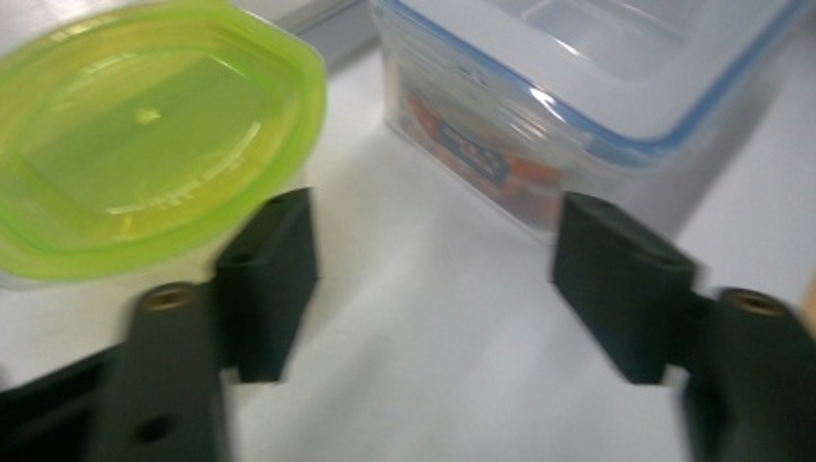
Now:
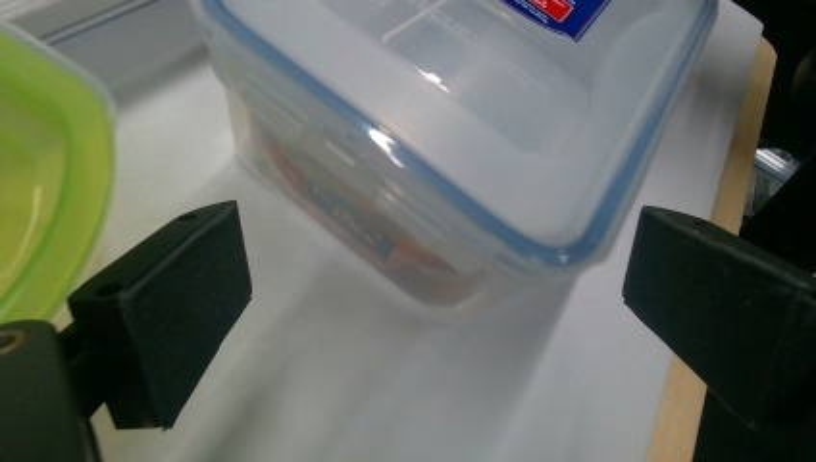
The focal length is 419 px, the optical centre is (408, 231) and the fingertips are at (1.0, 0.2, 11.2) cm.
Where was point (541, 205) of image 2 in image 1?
[635, 113]
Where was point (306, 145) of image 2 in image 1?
[443, 87]
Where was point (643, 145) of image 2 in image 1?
[742, 70]
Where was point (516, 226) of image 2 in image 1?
[611, 126]
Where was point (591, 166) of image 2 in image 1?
[685, 86]
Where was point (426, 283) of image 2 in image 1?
[535, 206]
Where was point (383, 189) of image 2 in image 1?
[501, 106]
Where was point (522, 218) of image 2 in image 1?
[617, 121]
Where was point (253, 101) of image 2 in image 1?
[407, 56]
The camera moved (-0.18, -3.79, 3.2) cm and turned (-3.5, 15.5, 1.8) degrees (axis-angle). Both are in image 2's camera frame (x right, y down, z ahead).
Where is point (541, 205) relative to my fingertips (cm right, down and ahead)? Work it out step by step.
Same point in image 1: (635, 113)
Lens distortion: small
Without the rotation = (635, 113) rotated by (3.5, -15.5, -1.8) degrees = (503, 93)
Parallax in y = 93 − 205 = -112 px
Pixels from centre = 93 − 231 = -138 px
Depth = (focal length × move down − pixels from centre × move ahead) / parallax = (419 × (-3.79) − (-138) × 3.2) / (-112) = (-1588.01 − (-441.6)) / (-112) = -1146.41 / (-112) = 10.2 cm
Right of the camera = (x − centre x) × depth / focal length = (541 − 408) × 10.2 / 419 = 3.2 cm
Down from the camera = (y − centre y) × depth / focal length = (205 − 231) × 10.2 / 419 = -0.6 cm
Offset = (right, down, depth) − fingertips = (3.2, -0.6, 10.2) − (1.0, 0.2, 11.2) = (2.2, -0.8, -1.0) cm
Between the fingers? maybe
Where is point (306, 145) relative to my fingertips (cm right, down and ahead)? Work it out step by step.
Same point in image 1: (443, 87)
Lens distortion: small
Without the rotation = (443, 87) rotated by (3.5, -15.5, -1.8) degrees = (323, 56)
Parallax in y = 56 − 145 = -89 px
Pixels from centre = 56 − 231 = -175 px
Depth = (focal length × move down − pixels from centre × move ahead) / parallax = (419 × (-3.79) − (-175) × 3.2) / (-89) = (-1588.01 − (-560)) / (-89) = -1028.01 / (-89) = 11.6 cm
Right of the camera = (x − centre x) × depth / focal length = (306 − 408) × 11.6 / 419 = -2.8 cm
Down from the camera = (y − centre y) × depth / focal length = (145 − 231) × 11.6 / 419 = -2.4 cm
Offset = (right, down, depth) − fingertips = (-2.8, -2.4, 11.6) − (1.0, 0.2, 11.2) = (-3.8, -2.6, 0.4) cm
Between the fingers? no
